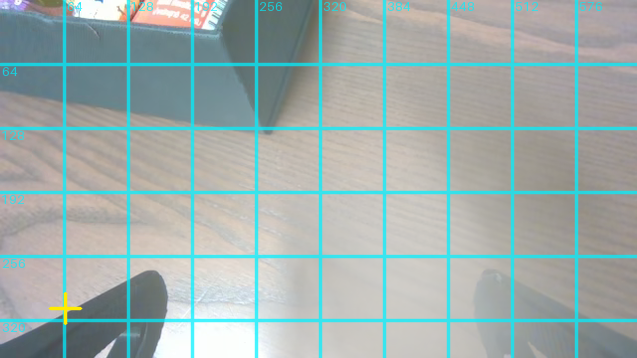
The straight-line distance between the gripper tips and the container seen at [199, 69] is 0.113m.
